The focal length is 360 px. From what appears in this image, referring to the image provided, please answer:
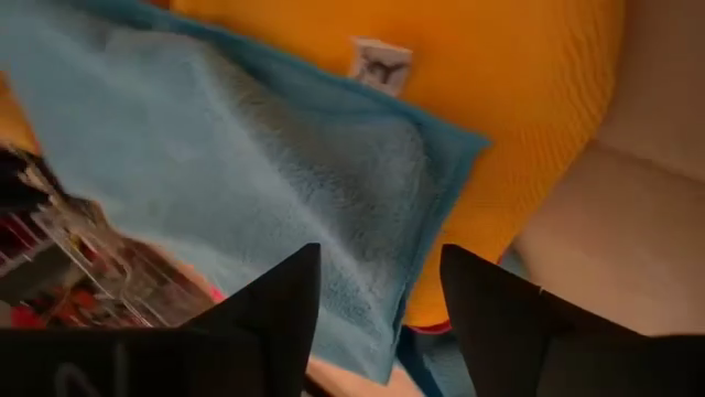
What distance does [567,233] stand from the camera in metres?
0.130

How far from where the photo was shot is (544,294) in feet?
0.236

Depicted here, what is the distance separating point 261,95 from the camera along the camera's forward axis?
13.5 cm

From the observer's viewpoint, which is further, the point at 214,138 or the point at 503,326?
the point at 214,138

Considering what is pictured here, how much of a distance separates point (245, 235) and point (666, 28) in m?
0.160

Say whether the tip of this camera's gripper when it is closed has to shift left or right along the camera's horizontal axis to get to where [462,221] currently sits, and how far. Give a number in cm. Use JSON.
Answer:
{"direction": "right", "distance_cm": 2.9}

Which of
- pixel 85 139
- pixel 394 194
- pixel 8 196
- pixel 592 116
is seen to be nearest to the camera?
pixel 592 116

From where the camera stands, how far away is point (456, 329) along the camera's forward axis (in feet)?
0.307

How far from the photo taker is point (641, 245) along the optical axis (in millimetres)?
116

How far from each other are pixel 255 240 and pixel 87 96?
0.360ft

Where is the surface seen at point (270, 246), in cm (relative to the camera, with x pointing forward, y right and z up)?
(16.0, -3.8, -2.0)

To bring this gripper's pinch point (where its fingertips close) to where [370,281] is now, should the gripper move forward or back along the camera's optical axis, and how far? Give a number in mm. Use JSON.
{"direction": "forward", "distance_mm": 30}

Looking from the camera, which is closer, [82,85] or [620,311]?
[620,311]

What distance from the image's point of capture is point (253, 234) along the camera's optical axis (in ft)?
0.535

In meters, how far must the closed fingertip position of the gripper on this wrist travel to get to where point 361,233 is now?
0.026

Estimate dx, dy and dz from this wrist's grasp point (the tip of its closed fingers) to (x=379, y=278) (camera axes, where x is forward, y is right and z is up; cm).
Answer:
(2.9, -0.1, -1.1)

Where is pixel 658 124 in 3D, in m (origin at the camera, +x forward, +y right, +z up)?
(0.095, 0.082, 0.021)

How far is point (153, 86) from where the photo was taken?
0.485ft

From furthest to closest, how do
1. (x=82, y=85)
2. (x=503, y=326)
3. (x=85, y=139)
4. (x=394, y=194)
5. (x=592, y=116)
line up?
(x=85, y=139) → (x=82, y=85) → (x=394, y=194) → (x=592, y=116) → (x=503, y=326)

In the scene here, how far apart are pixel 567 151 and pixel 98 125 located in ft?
0.689

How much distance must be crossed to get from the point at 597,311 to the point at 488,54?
11.1 cm

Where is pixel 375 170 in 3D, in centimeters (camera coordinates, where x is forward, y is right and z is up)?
(12.6, 0.7, 1.1)

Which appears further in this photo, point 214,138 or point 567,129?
point 214,138

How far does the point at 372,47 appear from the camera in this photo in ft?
0.393

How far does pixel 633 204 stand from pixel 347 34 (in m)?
0.108

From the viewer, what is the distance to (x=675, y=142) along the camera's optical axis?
95 mm

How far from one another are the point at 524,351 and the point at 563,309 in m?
0.011
